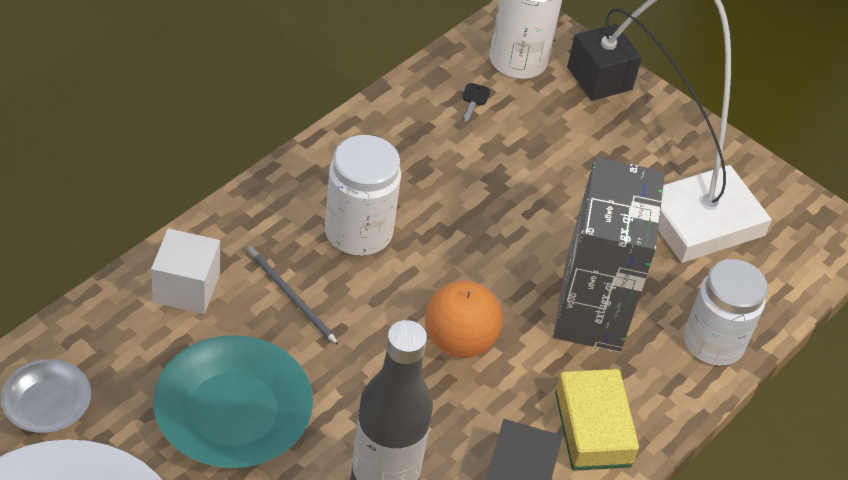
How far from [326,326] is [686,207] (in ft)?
1.299

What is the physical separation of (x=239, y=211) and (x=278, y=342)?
166 mm

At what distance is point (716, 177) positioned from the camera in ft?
5.364

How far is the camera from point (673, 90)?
178.7 centimetres

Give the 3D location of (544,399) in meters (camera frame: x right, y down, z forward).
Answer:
(0.113, 0.150, 1.501)

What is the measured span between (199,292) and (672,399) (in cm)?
45.8

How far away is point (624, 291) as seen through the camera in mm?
1475

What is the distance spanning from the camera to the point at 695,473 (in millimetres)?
2349

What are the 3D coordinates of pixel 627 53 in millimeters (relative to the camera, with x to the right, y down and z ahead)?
(221, -203, 1738)

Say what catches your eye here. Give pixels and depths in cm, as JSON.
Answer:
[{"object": "key", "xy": [475, 97], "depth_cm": 174.3}]

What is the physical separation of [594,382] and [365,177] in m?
0.287

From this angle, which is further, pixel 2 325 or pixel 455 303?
pixel 2 325

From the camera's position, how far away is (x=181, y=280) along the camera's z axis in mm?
1491

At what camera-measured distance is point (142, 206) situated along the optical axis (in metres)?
2.566

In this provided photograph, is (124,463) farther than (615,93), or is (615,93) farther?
(615,93)

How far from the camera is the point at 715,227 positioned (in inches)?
63.88

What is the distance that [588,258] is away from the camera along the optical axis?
4.758 feet

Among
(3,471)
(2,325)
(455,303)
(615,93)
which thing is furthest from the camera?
(2,325)
